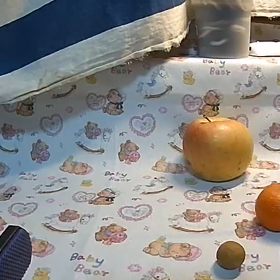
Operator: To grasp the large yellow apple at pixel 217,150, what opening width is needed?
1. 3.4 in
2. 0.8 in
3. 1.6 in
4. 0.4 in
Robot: 1
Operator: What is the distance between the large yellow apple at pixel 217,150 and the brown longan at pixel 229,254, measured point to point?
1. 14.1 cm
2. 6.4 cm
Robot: 1
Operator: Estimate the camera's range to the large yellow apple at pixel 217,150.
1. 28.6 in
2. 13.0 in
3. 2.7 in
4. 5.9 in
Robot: 2
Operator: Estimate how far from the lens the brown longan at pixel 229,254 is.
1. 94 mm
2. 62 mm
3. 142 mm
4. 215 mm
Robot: 4
